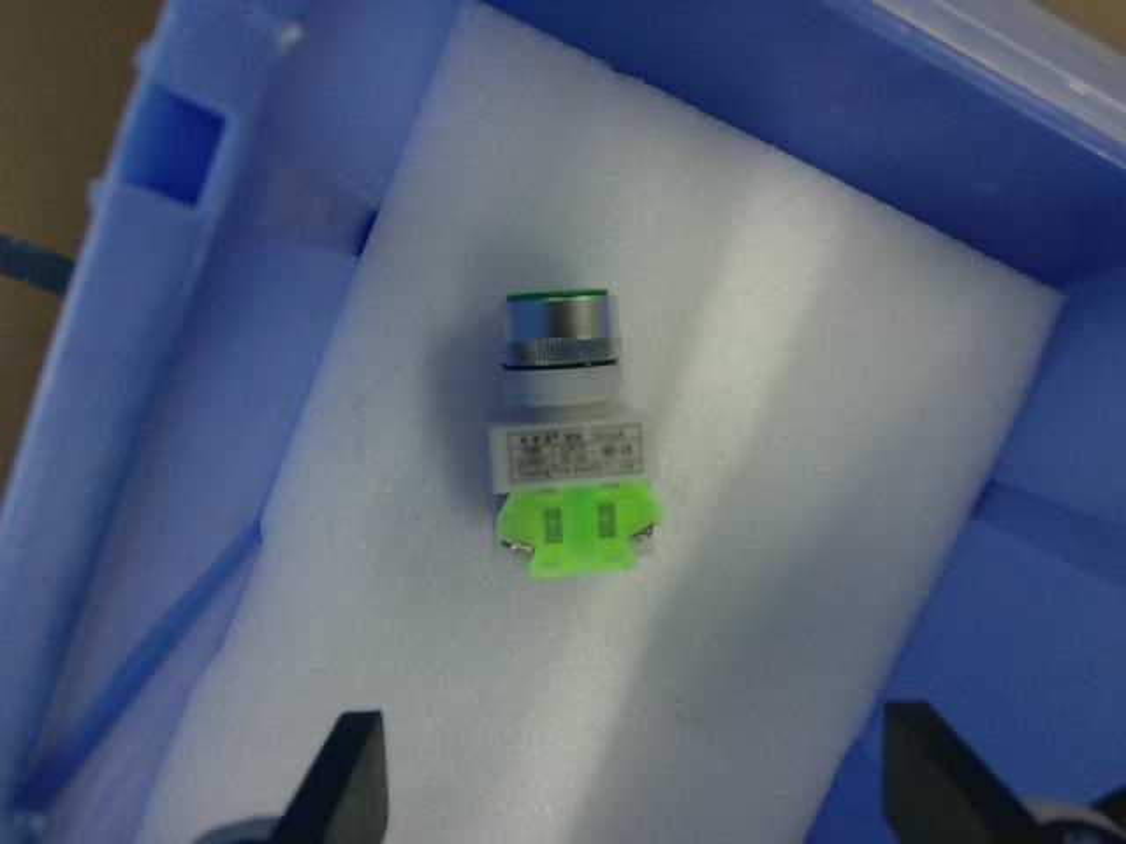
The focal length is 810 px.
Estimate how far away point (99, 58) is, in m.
0.20
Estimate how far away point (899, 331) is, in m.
0.24
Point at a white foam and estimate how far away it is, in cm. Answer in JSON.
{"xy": [831, 361], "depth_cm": 24.0}
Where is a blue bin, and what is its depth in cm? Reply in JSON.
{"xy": [975, 122], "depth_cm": 18.6}
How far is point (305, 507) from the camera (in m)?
0.23
